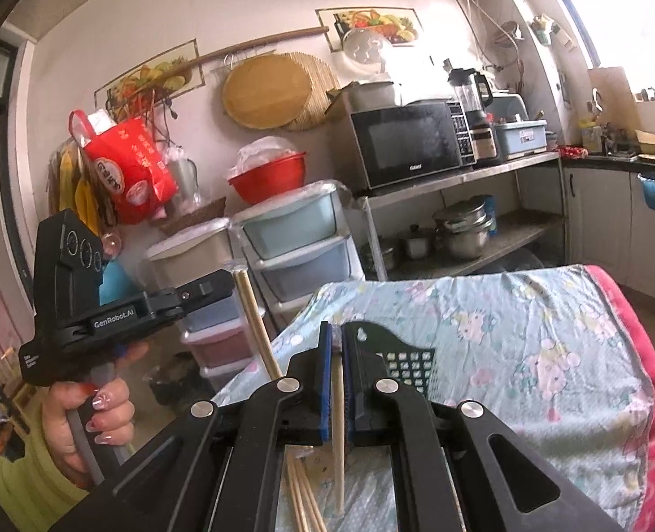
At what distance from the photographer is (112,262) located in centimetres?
92.3

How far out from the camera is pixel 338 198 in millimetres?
880

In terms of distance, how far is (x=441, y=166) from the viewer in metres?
0.87

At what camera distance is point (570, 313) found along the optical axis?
35.5 cm

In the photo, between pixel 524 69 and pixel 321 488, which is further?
pixel 524 69

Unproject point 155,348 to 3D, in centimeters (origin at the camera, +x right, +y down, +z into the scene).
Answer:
(-84.6, 40.3, 112.0)

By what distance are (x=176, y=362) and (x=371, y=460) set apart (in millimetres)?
1171

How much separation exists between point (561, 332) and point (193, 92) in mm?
1442

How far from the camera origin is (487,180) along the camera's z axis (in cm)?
131.9

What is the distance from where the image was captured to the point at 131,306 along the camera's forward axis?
0.13 m

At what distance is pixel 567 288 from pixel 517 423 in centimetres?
35.5

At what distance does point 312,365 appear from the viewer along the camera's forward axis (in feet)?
0.30

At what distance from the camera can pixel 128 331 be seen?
128mm

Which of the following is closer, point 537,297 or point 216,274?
point 216,274

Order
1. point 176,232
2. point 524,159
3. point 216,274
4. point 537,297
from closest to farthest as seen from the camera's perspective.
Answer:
point 216,274, point 537,297, point 176,232, point 524,159

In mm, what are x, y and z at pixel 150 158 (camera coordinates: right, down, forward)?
(-673, -401, 829)

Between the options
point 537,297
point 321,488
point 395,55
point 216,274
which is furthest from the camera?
point 395,55

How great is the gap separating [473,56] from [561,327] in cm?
161.4

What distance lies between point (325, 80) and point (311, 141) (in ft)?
0.98

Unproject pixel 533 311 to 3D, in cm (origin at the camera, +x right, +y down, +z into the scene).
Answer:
(39.0, 8.8, 41.3)

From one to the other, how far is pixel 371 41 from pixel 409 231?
3.065ft

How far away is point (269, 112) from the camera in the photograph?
990 millimetres

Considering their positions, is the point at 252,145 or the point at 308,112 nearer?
the point at 252,145
